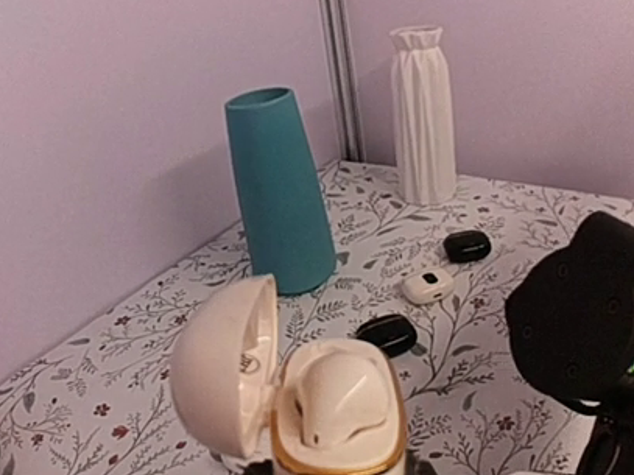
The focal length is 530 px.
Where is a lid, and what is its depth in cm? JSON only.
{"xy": [225, 354], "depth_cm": 7.6}
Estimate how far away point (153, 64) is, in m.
0.606
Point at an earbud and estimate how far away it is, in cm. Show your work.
Position in the image: (343, 397)
Edges: (299, 405), (388, 392)
Size in pixels = √((388 − 299)² + (405 − 392)²) = 90 px
Actual size ≈ 1.4 cm
Depth = focal length × actual size / size in pixels = 530 × 1.4 / 90 = 8.2 cm
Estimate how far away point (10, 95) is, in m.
0.462
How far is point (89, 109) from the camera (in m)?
0.544
